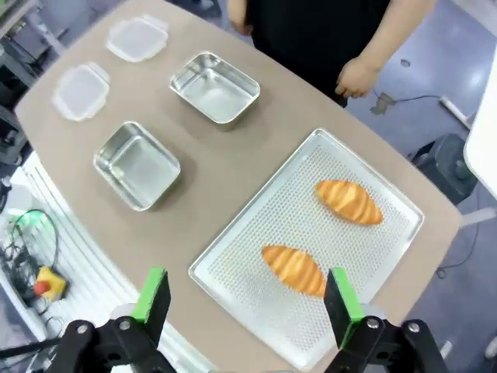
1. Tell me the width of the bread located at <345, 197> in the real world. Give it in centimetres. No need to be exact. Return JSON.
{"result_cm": 7}
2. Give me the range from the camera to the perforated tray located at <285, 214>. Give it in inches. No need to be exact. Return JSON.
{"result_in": 21}
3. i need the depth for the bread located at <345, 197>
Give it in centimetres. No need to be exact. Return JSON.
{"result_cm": 50}
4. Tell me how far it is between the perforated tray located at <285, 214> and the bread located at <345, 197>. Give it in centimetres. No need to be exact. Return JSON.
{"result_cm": 12}
